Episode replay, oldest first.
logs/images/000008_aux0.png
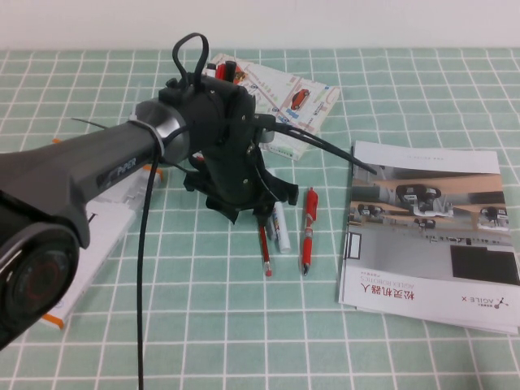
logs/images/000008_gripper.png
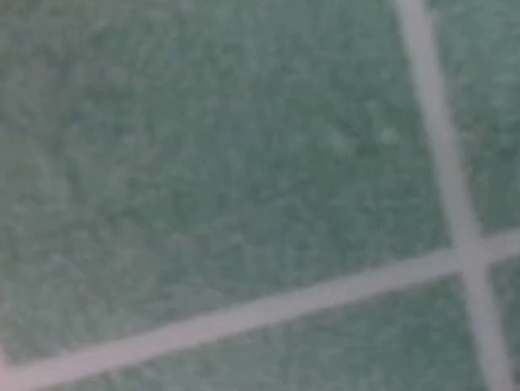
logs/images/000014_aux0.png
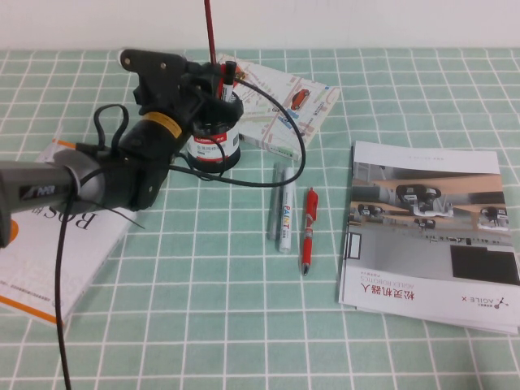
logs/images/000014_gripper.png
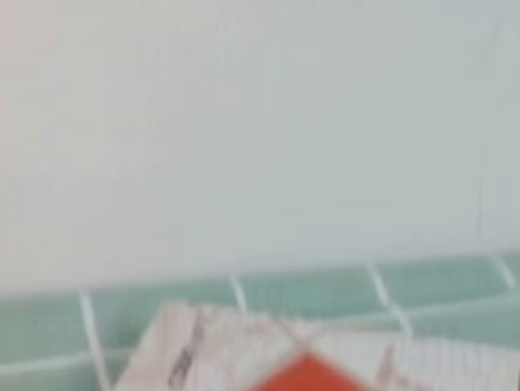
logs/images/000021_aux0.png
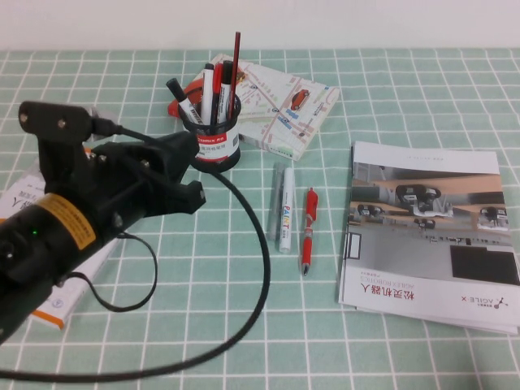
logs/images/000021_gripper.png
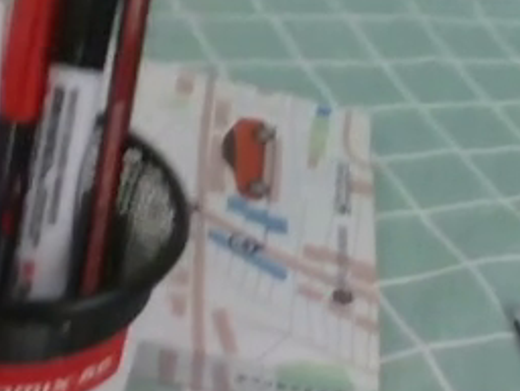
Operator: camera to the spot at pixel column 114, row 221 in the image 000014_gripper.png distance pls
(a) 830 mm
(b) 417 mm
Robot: (b)
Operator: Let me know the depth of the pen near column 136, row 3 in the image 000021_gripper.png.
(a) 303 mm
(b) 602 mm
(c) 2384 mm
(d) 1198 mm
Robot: (a)
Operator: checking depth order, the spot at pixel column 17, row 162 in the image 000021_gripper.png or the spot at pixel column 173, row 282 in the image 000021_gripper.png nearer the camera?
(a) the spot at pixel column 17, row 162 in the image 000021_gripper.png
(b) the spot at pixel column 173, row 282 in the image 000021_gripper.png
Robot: (a)
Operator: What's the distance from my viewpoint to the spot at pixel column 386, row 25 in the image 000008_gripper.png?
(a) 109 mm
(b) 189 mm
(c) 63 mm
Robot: (a)
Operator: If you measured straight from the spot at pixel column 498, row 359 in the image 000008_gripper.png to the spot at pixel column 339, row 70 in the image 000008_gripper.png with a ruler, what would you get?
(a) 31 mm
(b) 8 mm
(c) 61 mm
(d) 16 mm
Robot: (a)
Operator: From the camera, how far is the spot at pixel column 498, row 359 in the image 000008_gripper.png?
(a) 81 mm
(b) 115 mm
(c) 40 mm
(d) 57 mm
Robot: (b)
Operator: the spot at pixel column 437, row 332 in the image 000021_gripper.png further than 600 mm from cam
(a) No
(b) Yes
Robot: (a)
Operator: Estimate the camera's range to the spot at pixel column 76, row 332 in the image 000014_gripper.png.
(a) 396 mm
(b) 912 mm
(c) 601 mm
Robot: (a)
